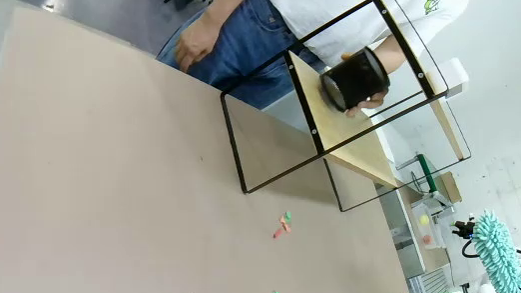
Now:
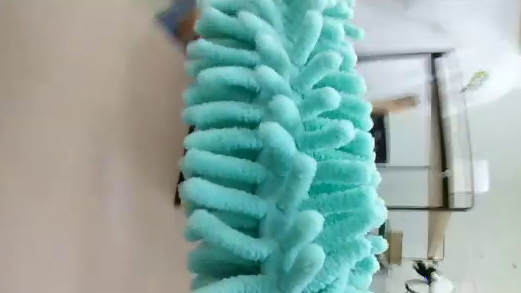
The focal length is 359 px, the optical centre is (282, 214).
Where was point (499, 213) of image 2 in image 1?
out of view
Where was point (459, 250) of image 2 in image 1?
[504, 159]
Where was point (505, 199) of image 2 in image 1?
out of view
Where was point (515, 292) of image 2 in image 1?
out of view
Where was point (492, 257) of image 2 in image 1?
out of view
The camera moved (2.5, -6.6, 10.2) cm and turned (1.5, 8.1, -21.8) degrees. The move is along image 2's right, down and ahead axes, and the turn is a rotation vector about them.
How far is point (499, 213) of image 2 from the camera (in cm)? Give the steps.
In image 1: out of view, so can't triangulate
Depth ≈ 380.9 cm
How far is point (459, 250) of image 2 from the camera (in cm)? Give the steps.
In image 1: (504, 159)
Lens distortion: too large to triangulate
Depth ≈ 387.1 cm
